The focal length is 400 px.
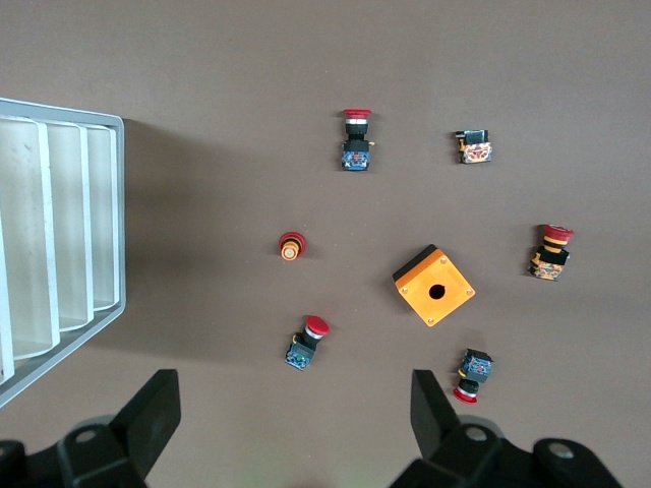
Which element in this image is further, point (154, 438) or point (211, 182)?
point (211, 182)

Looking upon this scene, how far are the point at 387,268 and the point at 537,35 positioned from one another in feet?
1.192

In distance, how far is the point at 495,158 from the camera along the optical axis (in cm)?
54.0

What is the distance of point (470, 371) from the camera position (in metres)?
0.593

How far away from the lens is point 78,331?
497mm

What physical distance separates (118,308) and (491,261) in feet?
1.822

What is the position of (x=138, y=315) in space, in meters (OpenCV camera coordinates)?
(-0.293, 0.104, 0.605)

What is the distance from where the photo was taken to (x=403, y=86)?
1.700 ft

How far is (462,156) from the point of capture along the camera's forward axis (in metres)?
0.526

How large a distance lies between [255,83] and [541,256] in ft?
1.507

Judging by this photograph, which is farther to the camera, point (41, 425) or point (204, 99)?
point (41, 425)

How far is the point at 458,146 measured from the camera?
53.6 centimetres

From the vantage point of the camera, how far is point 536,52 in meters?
0.506

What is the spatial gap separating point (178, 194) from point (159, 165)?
0.047 metres

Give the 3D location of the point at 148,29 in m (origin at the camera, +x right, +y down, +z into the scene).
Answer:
(-0.233, -0.282, 0.504)

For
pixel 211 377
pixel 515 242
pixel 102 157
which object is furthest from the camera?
pixel 211 377

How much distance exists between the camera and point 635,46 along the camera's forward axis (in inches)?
19.81

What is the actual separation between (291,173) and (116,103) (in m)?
0.252

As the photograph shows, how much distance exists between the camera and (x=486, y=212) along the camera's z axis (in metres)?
0.559

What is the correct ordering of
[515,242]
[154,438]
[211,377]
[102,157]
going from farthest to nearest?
[211,377], [515,242], [102,157], [154,438]

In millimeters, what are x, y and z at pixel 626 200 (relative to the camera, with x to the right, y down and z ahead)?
(421, -68, 553)

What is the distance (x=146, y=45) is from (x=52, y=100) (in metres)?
0.151

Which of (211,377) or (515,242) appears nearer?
(515,242)
